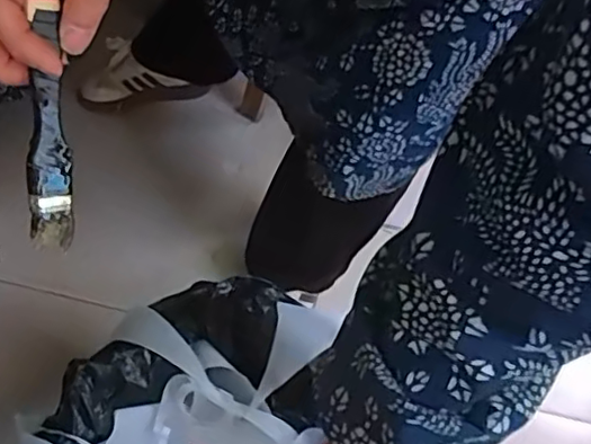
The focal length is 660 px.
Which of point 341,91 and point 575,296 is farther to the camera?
point 341,91

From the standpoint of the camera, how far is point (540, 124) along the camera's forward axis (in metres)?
0.32

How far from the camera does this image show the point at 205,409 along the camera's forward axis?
23.95 inches

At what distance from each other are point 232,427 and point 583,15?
45.6 cm

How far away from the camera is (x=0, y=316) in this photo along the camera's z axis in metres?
0.98

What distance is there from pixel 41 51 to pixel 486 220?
238 millimetres

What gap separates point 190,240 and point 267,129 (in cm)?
25.0

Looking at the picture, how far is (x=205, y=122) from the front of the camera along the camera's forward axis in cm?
122.2

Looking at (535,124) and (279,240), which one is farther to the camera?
(279,240)

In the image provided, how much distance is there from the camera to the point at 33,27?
30.1 cm

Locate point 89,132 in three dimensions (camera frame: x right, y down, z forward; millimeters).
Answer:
(-354, -155, 1086)

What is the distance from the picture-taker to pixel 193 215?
1129mm

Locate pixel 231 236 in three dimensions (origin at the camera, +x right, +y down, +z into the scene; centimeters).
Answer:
(-11.2, 2.4, 110.7)

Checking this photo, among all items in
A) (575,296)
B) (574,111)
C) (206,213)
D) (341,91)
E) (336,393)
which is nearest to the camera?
(574,111)

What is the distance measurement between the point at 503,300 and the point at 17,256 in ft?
2.76

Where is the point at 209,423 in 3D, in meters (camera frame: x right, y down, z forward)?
(-0.081, 0.186, 0.604)

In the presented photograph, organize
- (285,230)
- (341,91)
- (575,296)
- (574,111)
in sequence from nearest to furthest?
(574,111) < (575,296) < (341,91) < (285,230)

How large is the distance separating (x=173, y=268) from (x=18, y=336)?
0.916ft

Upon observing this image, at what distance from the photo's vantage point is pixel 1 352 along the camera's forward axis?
97.7 centimetres

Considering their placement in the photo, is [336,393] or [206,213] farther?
[206,213]

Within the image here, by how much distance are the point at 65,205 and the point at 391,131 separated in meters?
0.37

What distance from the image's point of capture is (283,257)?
861 millimetres

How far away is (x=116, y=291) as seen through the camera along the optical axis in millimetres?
1075
